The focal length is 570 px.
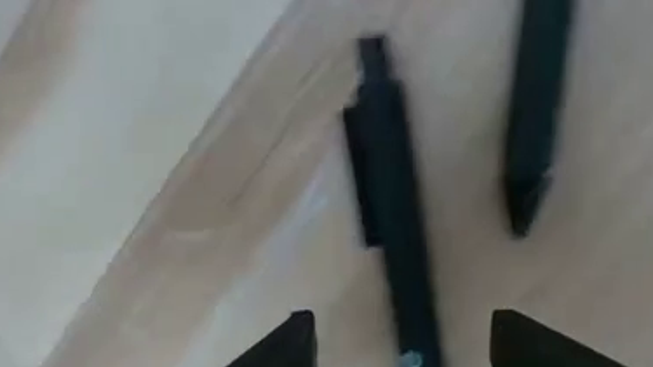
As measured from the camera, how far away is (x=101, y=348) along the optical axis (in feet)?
0.472

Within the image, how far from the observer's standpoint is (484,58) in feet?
0.381

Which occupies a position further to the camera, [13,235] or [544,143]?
[13,235]

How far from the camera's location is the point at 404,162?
0.388 ft

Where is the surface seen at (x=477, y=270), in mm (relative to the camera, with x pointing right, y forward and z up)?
(34, 123, -19)

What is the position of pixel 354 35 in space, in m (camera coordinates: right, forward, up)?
(0.006, 0.122, 0.031)

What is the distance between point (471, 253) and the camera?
4.82 inches

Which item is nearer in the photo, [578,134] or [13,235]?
[578,134]

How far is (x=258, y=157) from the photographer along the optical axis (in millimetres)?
129

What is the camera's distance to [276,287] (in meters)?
0.132

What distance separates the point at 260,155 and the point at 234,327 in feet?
0.140

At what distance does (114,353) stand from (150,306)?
17 millimetres

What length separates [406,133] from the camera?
118 millimetres

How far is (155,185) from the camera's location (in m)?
0.135

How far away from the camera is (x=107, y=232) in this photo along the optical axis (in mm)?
139

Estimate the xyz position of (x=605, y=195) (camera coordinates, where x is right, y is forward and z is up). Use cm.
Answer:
(5.8, 11.6, -0.3)

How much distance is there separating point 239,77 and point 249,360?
0.068 meters

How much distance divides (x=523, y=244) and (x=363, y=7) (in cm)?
6.1

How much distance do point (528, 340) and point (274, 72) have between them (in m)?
0.077

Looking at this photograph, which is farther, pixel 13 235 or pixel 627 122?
pixel 13 235

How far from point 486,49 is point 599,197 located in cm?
3.9
